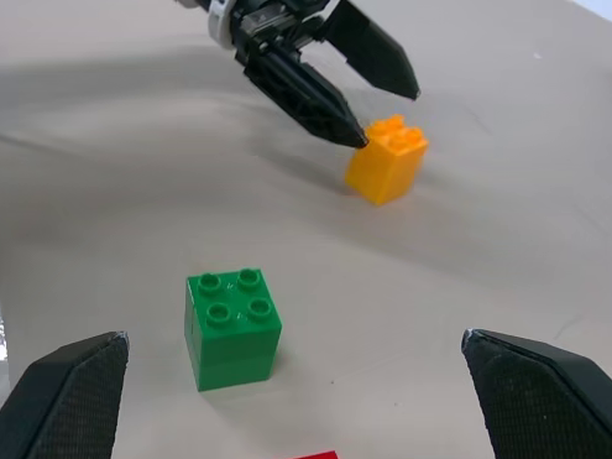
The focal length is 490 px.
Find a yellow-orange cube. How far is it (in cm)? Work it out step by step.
Location: (383, 167)
Opposite edges: (368, 199), (405, 126)
Apparent size = √((405 − 368)² + (199 − 126)²) = 82 px
Physical size ≈ 4.5 cm
Distance from the camera = focal length × physical size / apparent size = 490 × 4.5 / 82 = 26.9 cm
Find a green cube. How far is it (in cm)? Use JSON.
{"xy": [233, 322], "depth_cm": 17.8}
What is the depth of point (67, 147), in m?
0.291
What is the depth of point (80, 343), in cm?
9.2
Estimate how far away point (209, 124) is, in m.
0.321
